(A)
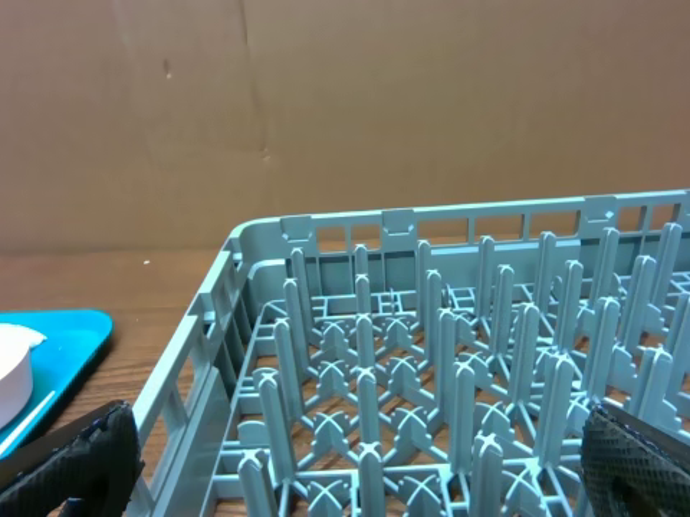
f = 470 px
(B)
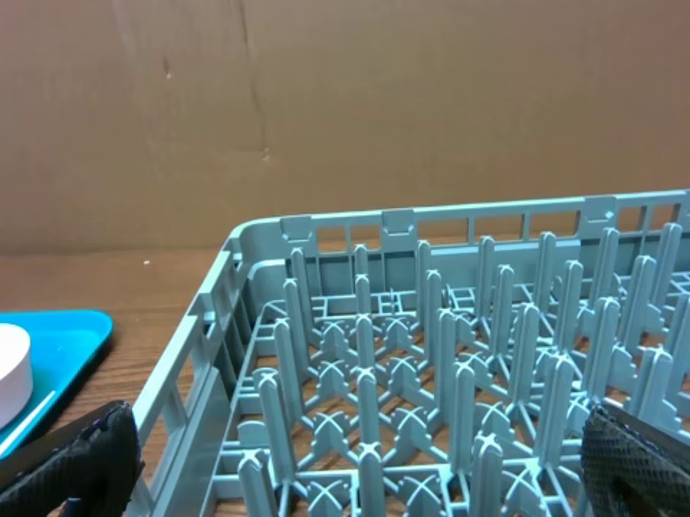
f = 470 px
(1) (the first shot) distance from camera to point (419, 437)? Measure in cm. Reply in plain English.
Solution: Close to 30.1 cm.
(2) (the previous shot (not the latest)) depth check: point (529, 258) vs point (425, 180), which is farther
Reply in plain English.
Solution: Looks like point (425, 180).
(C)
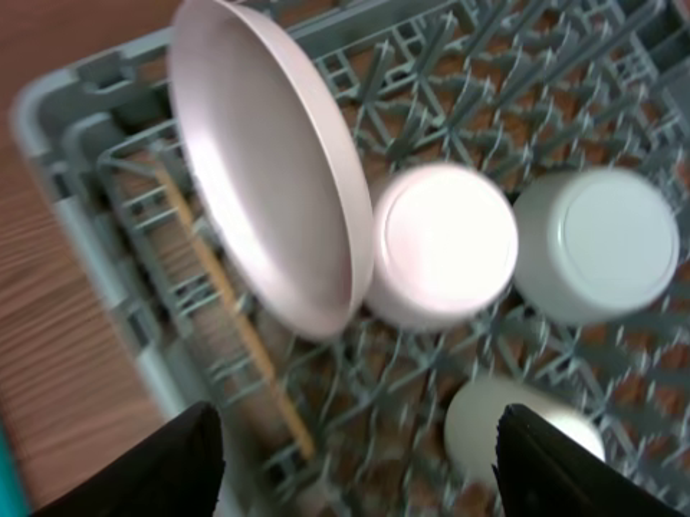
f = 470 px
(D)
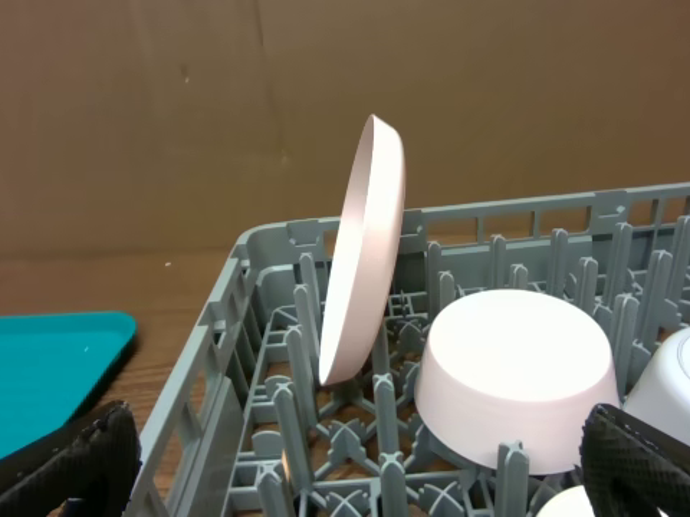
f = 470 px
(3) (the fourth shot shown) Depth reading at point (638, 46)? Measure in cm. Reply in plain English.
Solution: Close to 50.4 cm.
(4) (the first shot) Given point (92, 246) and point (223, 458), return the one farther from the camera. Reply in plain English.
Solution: Looks like point (92, 246).
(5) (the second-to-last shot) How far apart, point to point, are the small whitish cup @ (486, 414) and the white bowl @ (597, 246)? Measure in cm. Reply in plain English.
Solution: Looks like 13.1 cm.
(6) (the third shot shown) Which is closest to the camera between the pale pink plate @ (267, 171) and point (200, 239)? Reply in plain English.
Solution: The pale pink plate @ (267, 171) is closest.
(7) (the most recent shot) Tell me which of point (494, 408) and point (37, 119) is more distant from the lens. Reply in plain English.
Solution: Point (37, 119) is farther.
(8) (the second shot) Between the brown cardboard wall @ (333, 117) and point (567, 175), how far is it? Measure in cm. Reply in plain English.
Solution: Best guess: 31.0 cm.
